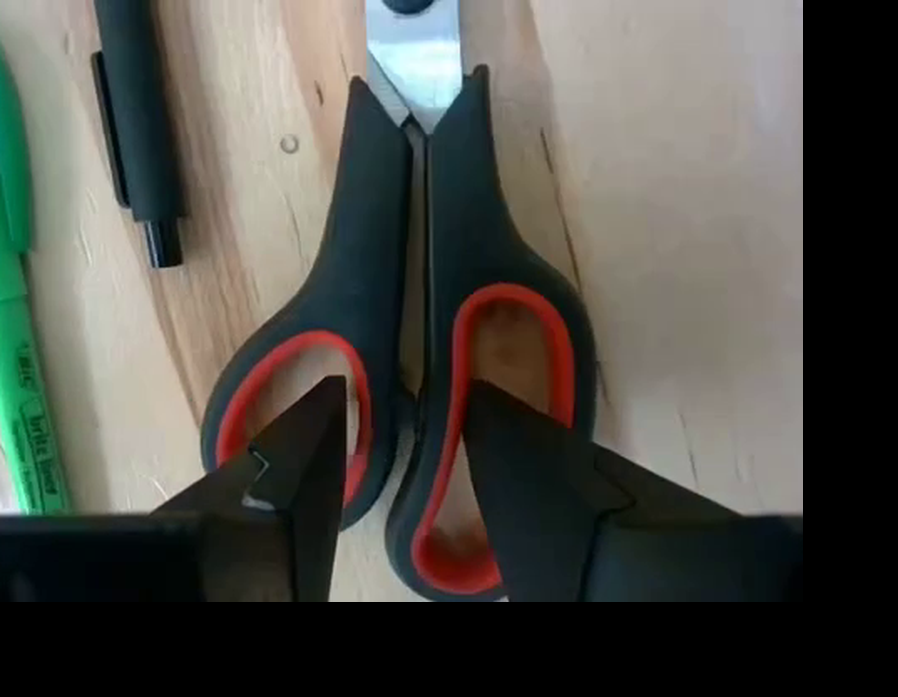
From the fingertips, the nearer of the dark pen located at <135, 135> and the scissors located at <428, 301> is the scissors.
